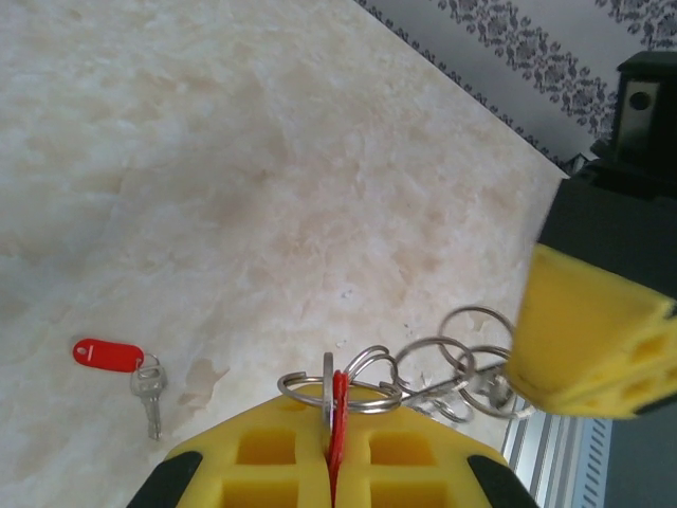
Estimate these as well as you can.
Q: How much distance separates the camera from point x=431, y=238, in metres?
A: 0.496 metres
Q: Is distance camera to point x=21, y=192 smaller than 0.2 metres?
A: no
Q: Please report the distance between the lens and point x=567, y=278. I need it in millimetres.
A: 108 millimetres
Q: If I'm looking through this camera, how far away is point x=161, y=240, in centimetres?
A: 36.8 centimetres
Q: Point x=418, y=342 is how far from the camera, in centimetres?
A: 41.8 centimetres
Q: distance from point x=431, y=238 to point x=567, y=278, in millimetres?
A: 393 millimetres
